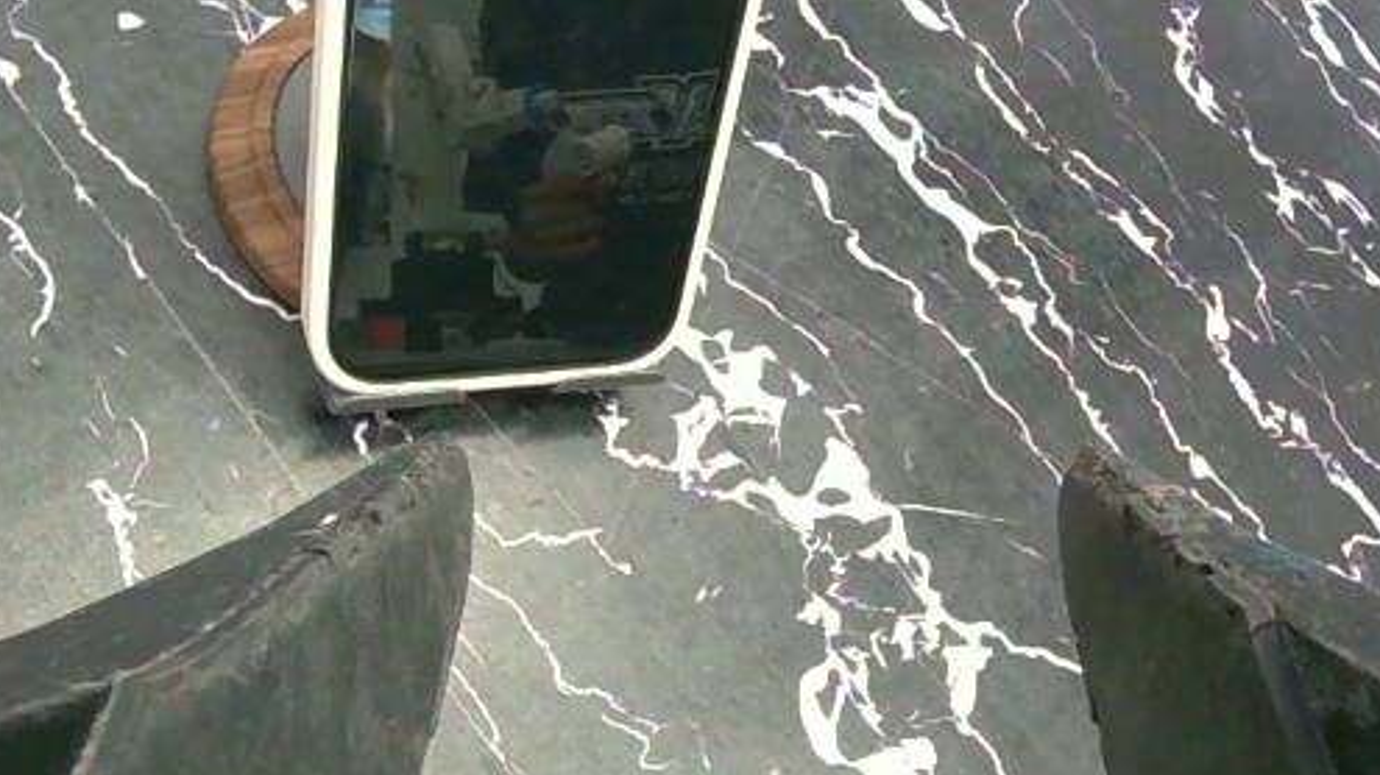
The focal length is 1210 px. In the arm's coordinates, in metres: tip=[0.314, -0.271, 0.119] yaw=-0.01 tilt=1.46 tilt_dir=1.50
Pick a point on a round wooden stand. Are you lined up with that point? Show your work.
Round wooden stand: pixel (257, 204)
Where the gripper would land if lowered straight down: (505, 679)
Gap right in the image ≈ -0.065 m
Gap up in the image ≈ 0.084 m
Image right, in the arm's axes = (cos(yaw), sin(yaw)) = (cos(-0.01), sin(-0.01)) = (1.000, -0.010)
Image up, in the arm's axes = (-sin(yaw), cos(yaw)) = (0.010, 1.000)
Move = gap right * image right + gap up * image up = -0.065 * (1.000, -0.010) + 0.084 * (0.010, 1.000) = (-0.064, 0.085) m
Target = tip + move = (0.314, -0.271) + (-0.064, 0.085) = (0.250, -0.186) m
Distance to move = sqrt((-0.064)^2 + 0.085^2) = 0.106 m
Lined up (within 0.02 m)? 0.106 >= 0.02, so no
